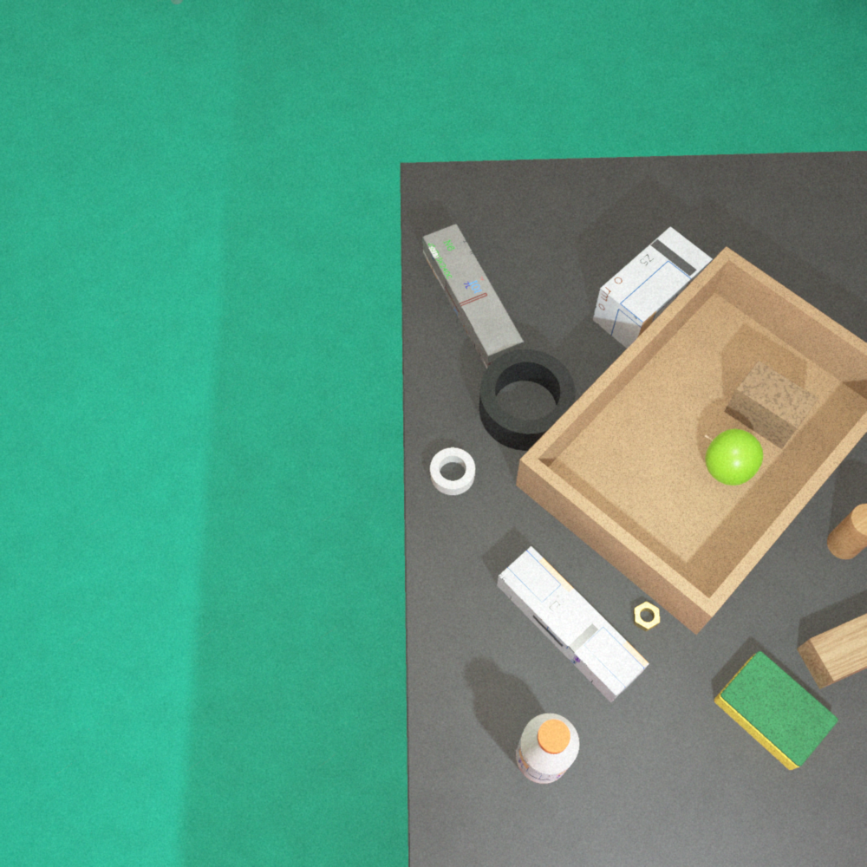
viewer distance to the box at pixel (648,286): 1.2 m
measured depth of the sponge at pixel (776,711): 1.1 m
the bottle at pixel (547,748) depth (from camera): 1.0 m
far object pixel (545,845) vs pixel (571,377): Pixel (571,377)
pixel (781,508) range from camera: 1.2 m
